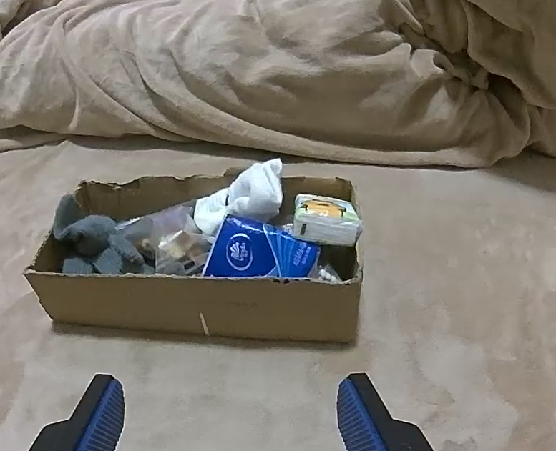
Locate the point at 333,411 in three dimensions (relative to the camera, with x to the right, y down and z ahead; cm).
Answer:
(4.0, 12.4, 27.8)

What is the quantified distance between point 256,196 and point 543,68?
1.232 ft

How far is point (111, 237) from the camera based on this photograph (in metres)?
0.342

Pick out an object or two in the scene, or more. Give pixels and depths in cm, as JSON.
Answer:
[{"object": "tan bedcover", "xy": [523, 340], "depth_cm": 30.8}]

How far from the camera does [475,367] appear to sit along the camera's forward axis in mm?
294

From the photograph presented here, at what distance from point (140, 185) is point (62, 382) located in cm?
18.7

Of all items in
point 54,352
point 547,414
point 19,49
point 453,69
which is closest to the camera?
point 547,414

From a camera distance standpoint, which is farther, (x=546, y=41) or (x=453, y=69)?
(x=453, y=69)

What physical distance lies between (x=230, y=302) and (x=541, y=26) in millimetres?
412

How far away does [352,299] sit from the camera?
281 mm

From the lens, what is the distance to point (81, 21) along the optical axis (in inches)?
22.33

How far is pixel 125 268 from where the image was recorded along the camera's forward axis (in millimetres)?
330

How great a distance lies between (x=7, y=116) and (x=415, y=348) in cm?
64.4

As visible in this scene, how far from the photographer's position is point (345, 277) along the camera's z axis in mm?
321

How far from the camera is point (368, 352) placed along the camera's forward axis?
12.26 inches

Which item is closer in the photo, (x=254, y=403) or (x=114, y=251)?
(x=254, y=403)

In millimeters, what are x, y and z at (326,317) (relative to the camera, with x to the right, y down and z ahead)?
(34, 62, 294)

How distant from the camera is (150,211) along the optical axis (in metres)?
0.399
